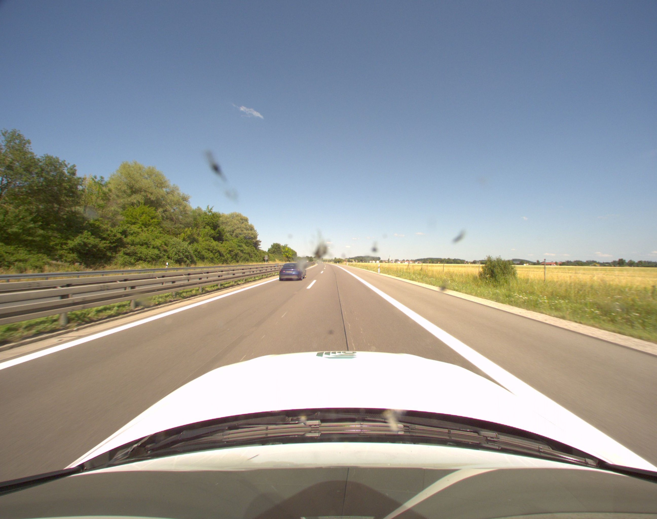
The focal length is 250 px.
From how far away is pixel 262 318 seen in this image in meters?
6.56

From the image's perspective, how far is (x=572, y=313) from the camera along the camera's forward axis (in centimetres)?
703

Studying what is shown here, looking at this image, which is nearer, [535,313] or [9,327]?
[9,327]

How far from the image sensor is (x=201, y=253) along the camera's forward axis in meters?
46.0

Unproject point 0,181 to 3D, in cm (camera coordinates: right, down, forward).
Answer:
(-2963, -669, 2188)

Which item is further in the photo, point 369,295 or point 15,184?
point 15,184

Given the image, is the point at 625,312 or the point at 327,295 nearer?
the point at 625,312

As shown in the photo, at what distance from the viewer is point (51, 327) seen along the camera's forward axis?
216 inches

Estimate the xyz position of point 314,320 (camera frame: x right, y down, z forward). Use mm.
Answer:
(-483, 1581, 6340)

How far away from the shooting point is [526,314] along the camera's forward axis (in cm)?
676

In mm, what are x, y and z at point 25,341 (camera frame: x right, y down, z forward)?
(-6078, 1632, 4854)

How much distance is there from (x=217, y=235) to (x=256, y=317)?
58370 mm

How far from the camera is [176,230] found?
45.1 meters

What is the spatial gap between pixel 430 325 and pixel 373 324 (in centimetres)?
130

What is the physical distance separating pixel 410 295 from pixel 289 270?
9.08 meters

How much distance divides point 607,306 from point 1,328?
15294mm

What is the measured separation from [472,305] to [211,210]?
63.6 m

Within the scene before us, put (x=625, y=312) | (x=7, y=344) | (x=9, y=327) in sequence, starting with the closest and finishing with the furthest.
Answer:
(x=7, y=344) → (x=9, y=327) → (x=625, y=312)

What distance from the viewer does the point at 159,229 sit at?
38941mm

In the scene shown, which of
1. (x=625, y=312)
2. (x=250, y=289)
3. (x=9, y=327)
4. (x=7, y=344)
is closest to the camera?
(x=7, y=344)

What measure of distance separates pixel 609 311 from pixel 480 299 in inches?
130

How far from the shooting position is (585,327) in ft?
18.1

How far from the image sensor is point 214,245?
5201 cm
